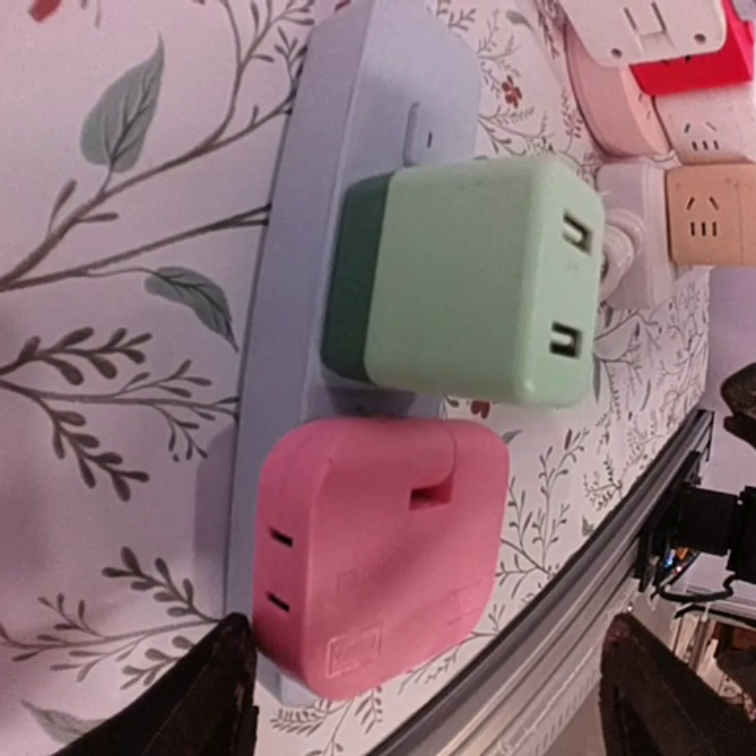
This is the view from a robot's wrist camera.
Operator: A shout from the camera bounces off each object. Which of the grey strip seen at column 476, row 717 or the green charger sends its echo back quicker? Return JSON.
Robot: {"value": "the green charger"}
Operator: With equal real widths, which would appear wider in the image: the green charger or the grey strip seen at column 476, row 717? Return JSON.
Robot: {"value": "the green charger"}
Operator: If fog creeps into the image from the top edge, which of the green charger or the grey strip seen at column 476, row 717 is swallowed first? Return JSON.
Robot: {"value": "the green charger"}
